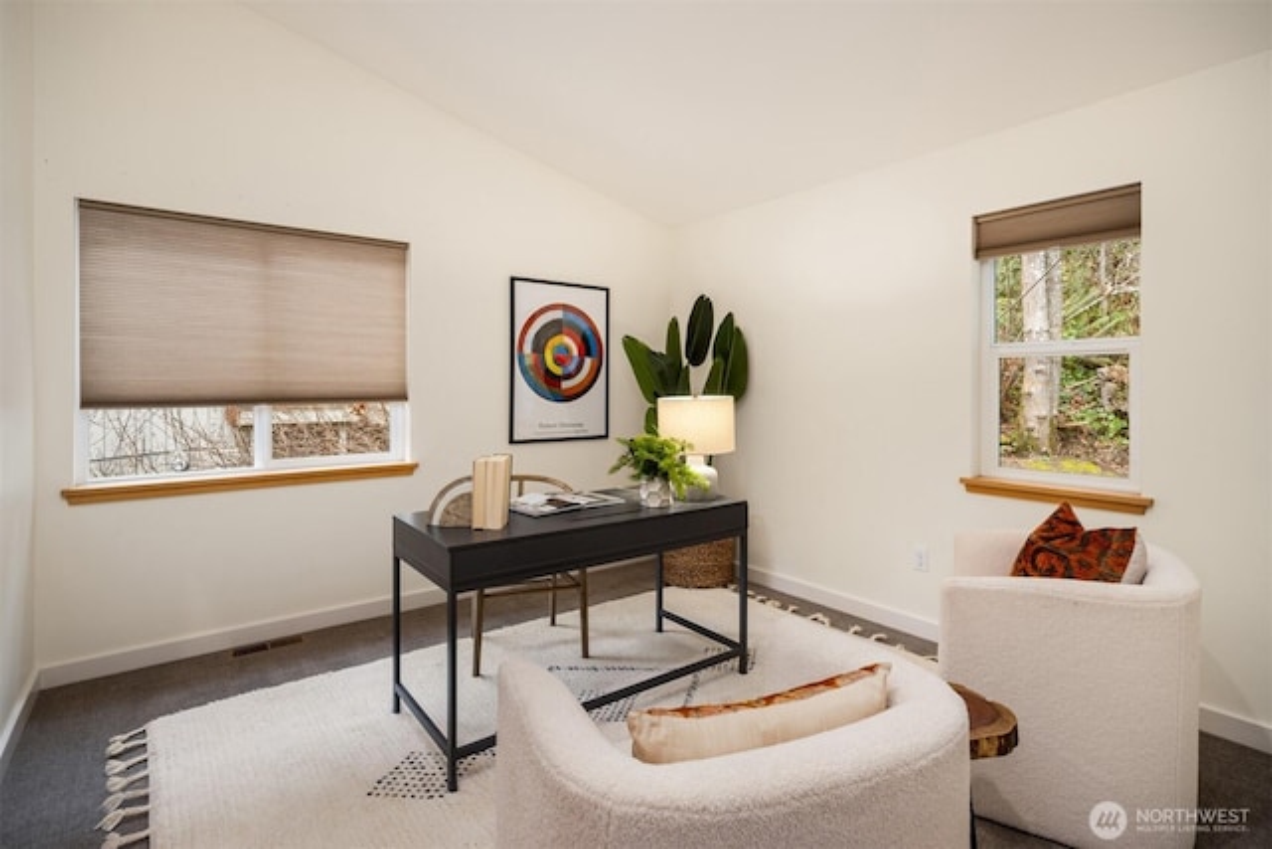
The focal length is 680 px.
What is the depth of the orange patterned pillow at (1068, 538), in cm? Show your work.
Endpoints: (1021, 545), (1140, 552)
Actual size ≈ 35.7 cm
Size in pixels = √((1140 − 1021)² + (552 − 545)²) = 119 px
Depth = focal length × actual size / size in pixels = 680 × 35.7 / 119 = 204.0 cm
